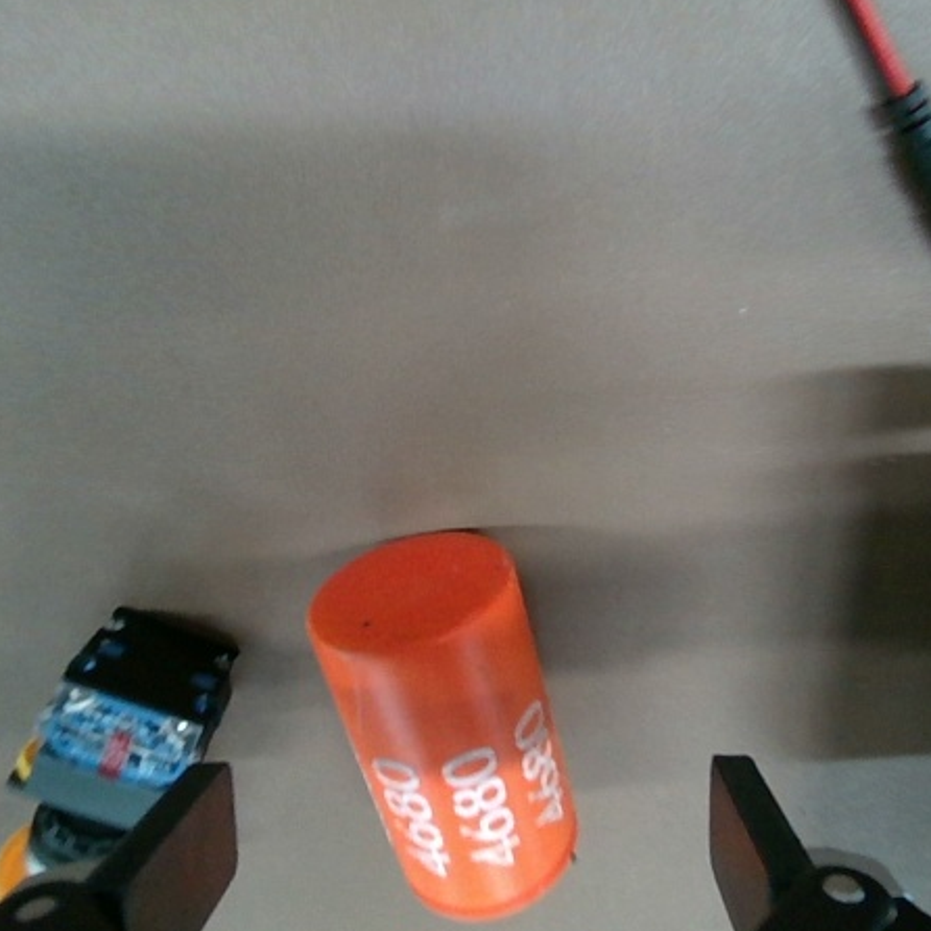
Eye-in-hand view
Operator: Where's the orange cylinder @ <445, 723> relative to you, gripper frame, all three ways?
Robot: left: 0.3 in; up: 0.4 in; forward: 0.1 in
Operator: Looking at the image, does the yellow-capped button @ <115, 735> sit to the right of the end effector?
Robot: nope
